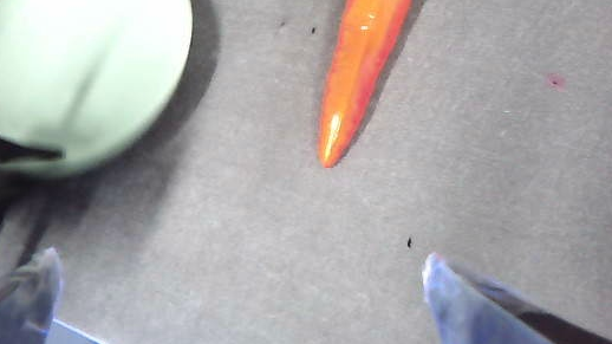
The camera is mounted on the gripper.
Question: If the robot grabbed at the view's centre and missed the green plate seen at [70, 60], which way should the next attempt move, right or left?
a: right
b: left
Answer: b

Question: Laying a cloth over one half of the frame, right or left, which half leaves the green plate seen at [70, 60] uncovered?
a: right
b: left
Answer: a

